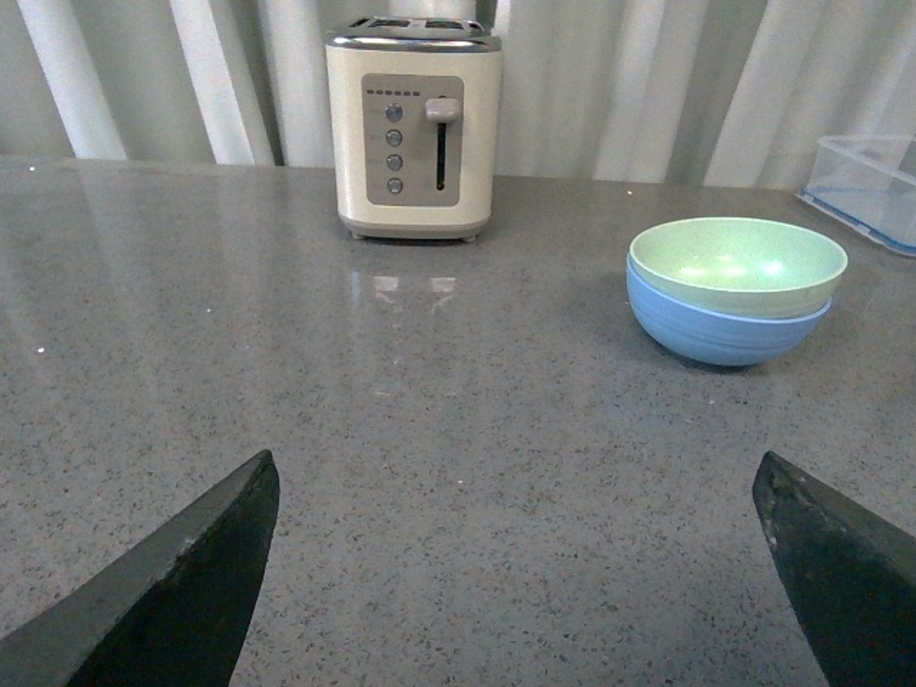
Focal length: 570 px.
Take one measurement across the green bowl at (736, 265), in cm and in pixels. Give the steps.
Actual span: about 13.6 cm
Edge pixels: (629, 252), (839, 278)
Span in pixels = sqrt((839 - 629)^2 + (278 - 252)^2) = 212 px
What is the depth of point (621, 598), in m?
0.249
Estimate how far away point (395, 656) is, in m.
0.225
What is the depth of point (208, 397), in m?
0.366
